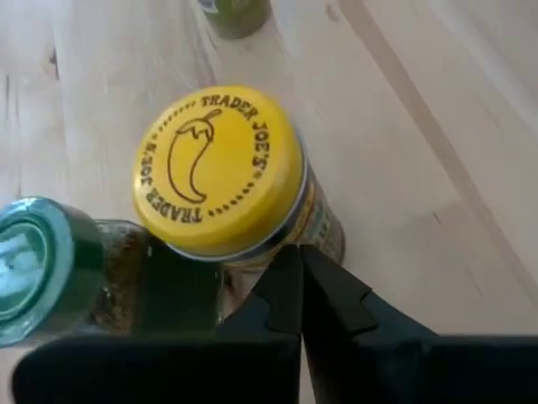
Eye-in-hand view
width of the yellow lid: 1.9 in
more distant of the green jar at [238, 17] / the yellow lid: the green jar
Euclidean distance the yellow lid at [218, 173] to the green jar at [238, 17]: 7.4 in
